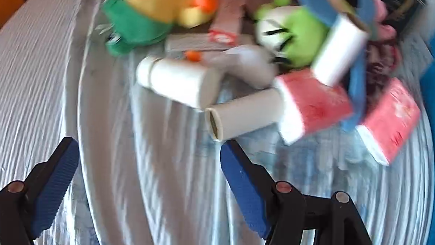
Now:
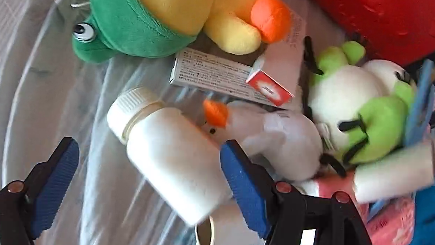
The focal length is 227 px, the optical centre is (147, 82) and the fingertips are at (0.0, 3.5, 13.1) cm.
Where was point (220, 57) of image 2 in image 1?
[190, 33]
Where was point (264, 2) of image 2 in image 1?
out of view
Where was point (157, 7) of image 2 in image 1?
[147, 13]
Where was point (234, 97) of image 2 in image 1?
[204, 50]
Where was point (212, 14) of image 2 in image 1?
[176, 10]
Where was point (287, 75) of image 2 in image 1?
[232, 27]
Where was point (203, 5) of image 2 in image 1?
[170, 6]
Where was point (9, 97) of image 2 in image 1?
[74, 87]
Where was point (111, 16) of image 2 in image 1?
[126, 25]
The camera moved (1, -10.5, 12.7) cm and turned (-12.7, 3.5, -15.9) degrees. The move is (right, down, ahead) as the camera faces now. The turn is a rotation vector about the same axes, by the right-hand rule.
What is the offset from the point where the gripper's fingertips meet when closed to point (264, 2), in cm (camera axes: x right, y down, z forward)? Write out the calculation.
Match in image 1: out of view, so can't triangulate
Depth by eye ≈ 14.1 cm
Right of the camera ≈ 8.4 cm
Down from the camera ≈ -5.8 cm
From the fingertips = (right, down, depth) - fingertips = (8.4, -5.8, 14.1) - (0.0, 3.5, 13.1) = (8.4, -9.3, 1.0) cm
If I closed now, would that point be between the fingertips? no
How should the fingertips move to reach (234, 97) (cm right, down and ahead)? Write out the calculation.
Match in image 1: (204, 50)
Lens distortion: small
With the camera's turn undone = (204, 50) rotated by (12.7, -3.5, 15.9) degrees = (206, 14)
Parallax in y = 14 - 97 = -83 px
Pixels from centre = 14 - 82 = -68 px
Depth = (focal length × move down - pixels from centre × move ahead) / parallax = (227 × (-10.5) - (-68) × 12.7) / (-83) = (-2383.5 - (-863.6)) / (-83) = -1519.9 / (-83) = 18.3 cm
Right of the camera ≈ 7.4 cm
Down from the camera ≈ 1.3 cm
From the fingertips = (right, down, depth) - fingertips = (7.4, 1.3, 18.3) - (0.0, 3.5, 13.1) = (7.4, -2.2, 5.2) cm
If I closed now, would that point be between the fingertips? no
